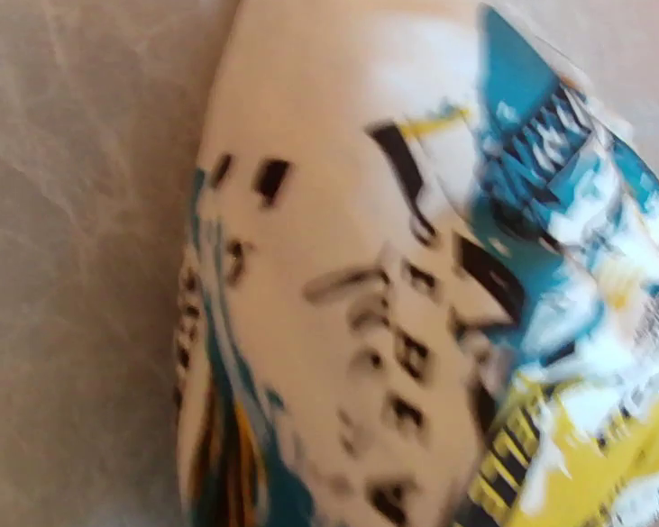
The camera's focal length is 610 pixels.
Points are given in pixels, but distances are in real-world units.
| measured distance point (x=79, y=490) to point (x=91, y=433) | 1.3 cm |
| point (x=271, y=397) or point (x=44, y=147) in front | Point (x=271, y=397) |
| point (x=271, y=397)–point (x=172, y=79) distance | 8.0 cm |
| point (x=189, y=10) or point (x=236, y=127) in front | Point (x=236, y=127) |
